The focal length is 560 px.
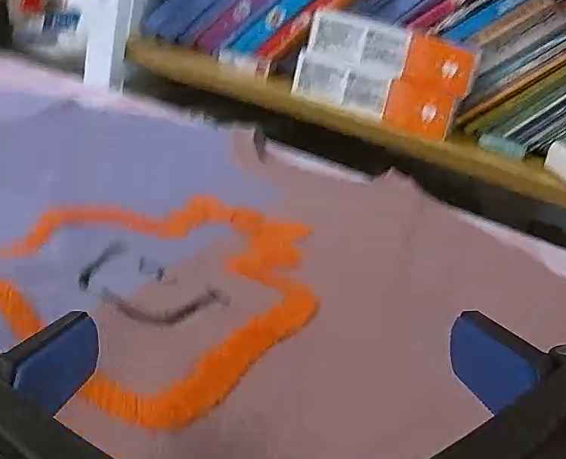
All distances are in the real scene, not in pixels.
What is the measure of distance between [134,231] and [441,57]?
288mm

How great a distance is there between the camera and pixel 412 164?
1.617ft

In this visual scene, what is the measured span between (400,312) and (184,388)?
4.70 inches

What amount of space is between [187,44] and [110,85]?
0.100m

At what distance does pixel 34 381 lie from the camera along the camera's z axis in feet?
0.305

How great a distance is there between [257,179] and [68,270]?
0.165 meters

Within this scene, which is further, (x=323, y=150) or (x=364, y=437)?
(x=323, y=150)

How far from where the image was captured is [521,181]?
1.396 feet

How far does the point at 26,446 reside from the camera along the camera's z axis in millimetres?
62

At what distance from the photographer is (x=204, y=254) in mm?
285

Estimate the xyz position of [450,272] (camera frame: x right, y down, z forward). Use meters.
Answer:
(0.096, 0.025, 0.313)

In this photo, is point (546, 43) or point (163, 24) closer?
point (546, 43)

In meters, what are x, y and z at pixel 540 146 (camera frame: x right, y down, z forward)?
(0.232, -0.071, 0.466)

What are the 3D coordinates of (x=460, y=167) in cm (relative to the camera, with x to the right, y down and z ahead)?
(14.5, -4.9, 44.5)

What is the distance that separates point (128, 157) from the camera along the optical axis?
371 mm

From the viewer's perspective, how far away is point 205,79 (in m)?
0.525

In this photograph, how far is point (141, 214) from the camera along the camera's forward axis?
31.0 centimetres

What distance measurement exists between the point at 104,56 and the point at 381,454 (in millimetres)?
490

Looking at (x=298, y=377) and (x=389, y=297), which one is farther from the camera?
(x=389, y=297)

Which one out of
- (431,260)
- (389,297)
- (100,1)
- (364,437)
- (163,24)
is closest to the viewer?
(364,437)

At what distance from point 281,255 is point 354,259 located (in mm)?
40

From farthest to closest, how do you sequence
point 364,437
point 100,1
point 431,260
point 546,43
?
1. point 100,1
2. point 546,43
3. point 431,260
4. point 364,437

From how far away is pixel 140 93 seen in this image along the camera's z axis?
591mm
